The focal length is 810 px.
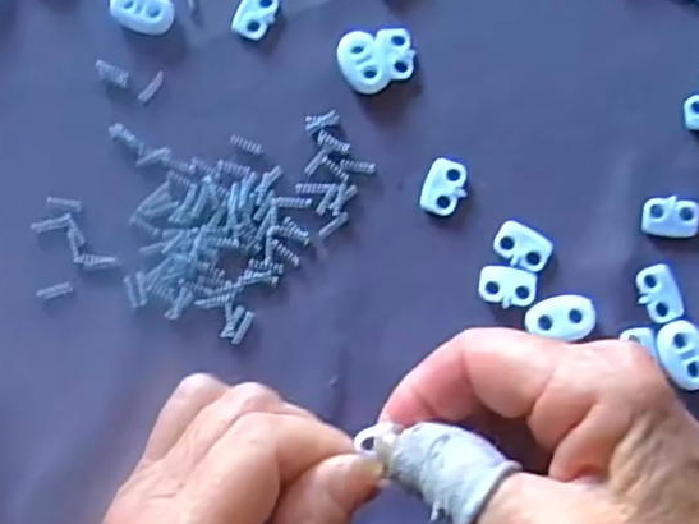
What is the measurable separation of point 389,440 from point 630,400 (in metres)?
0.066

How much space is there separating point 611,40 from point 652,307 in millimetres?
95

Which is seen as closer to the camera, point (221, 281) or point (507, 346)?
point (507, 346)

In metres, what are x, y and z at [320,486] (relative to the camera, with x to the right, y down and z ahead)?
(-0.007, 0.059, 0.217)

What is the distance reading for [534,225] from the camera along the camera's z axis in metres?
0.275

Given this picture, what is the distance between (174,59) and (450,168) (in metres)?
0.106

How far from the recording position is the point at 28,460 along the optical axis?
0.276 meters

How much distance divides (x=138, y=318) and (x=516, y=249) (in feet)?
0.429

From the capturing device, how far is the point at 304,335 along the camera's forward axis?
0.907 feet

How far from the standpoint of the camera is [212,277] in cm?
27.9

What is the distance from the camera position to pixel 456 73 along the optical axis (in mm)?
285

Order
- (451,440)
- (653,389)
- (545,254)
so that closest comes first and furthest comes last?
(653,389) → (451,440) → (545,254)

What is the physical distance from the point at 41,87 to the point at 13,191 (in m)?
0.039

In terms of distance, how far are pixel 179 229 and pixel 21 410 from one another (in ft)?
0.262

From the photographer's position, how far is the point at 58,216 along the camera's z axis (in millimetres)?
286

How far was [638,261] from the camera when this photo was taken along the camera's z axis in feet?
0.890

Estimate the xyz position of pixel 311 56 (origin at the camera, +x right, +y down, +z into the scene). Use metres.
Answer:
(-0.013, -0.073, 0.289)

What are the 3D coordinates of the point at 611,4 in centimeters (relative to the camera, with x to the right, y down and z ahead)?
(9.4, -9.2, 28.5)

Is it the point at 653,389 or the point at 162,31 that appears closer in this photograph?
the point at 653,389

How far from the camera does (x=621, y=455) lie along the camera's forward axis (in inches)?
7.54

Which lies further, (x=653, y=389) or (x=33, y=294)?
(x=33, y=294)

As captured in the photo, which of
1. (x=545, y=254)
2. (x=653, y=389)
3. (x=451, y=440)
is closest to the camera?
(x=653, y=389)

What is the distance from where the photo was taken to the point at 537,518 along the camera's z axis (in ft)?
0.628
